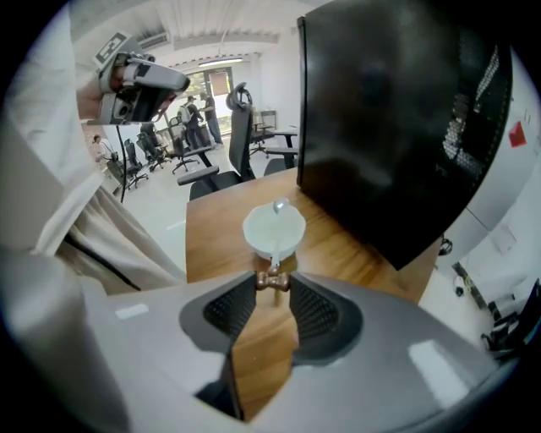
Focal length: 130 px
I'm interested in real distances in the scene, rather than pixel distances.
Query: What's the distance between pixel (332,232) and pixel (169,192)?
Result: Approximately 2693 millimetres.
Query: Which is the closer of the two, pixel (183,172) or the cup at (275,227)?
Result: The cup at (275,227).
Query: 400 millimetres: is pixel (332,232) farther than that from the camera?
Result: No.
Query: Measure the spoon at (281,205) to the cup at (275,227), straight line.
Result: Approximately 48 millimetres.
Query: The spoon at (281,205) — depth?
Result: Approximately 245 millimetres.
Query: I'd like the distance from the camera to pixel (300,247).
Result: Approximately 276 millimetres.
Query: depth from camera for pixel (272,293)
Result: Approximately 211 millimetres.
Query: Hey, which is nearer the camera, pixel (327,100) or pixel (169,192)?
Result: Pixel (327,100).
